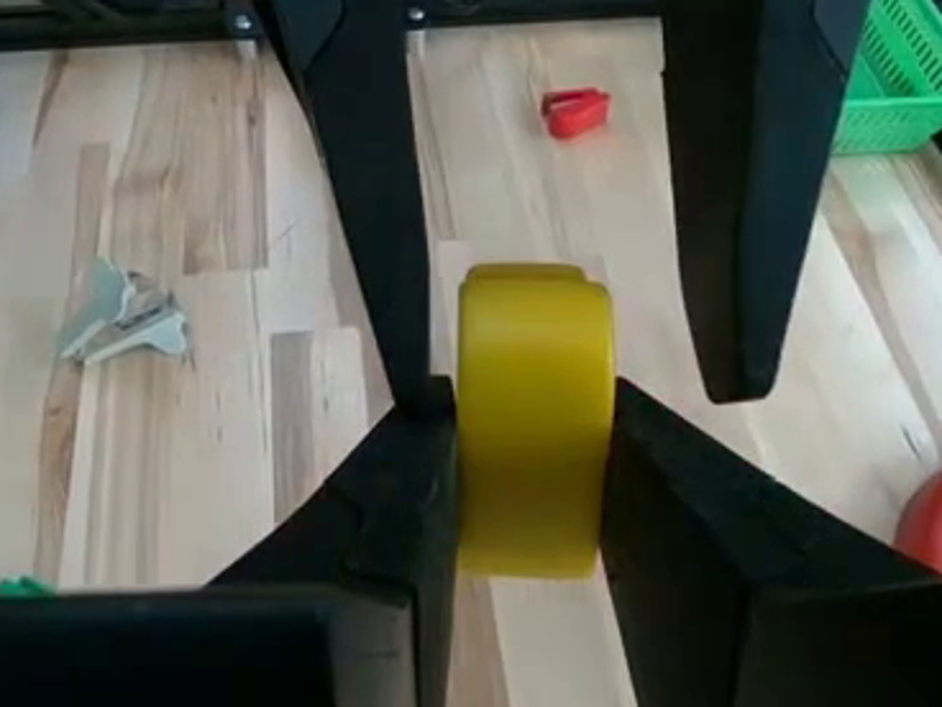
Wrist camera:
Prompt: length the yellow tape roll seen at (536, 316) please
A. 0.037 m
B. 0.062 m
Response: A

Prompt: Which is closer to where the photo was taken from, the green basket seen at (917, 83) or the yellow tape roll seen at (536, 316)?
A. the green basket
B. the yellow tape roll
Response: B

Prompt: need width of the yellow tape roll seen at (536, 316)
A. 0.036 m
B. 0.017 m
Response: B

